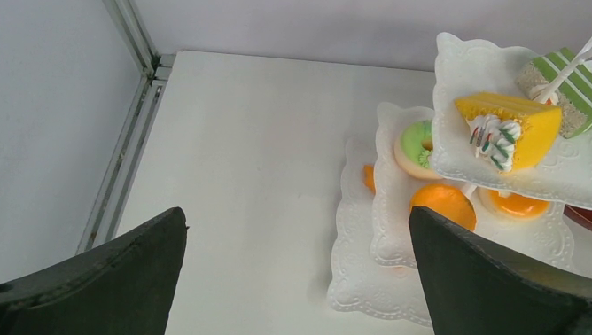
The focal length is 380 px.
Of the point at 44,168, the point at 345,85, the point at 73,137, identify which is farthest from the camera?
the point at 345,85

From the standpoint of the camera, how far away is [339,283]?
47.1 cm

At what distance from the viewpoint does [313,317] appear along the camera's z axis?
1.518ft

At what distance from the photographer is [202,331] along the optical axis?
0.456 metres

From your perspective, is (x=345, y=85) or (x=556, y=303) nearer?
(x=556, y=303)

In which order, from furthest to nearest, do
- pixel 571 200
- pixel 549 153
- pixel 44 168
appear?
pixel 44 168, pixel 549 153, pixel 571 200

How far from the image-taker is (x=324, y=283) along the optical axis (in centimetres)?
48.2

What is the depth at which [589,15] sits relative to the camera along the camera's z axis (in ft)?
1.722

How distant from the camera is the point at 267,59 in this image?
2.146ft

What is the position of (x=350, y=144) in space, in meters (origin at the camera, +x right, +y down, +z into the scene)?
(0.082, -0.035, 0.572)

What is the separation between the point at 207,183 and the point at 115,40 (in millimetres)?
274

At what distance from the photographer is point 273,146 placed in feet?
1.886

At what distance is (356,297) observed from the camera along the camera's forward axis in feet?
1.525

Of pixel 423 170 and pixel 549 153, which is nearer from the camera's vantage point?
pixel 549 153

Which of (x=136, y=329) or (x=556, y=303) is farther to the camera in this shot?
(x=136, y=329)

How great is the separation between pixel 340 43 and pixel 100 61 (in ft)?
1.207

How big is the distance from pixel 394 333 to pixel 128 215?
0.381 meters

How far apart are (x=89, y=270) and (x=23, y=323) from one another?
0.023 m

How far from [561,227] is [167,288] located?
387 millimetres

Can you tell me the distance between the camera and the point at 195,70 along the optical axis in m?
0.645

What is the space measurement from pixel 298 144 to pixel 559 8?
412mm

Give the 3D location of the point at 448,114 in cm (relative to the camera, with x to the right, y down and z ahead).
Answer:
(11.6, -4.0, 28.7)

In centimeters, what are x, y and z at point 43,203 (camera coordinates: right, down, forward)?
(-31.5, 4.5, 47.6)
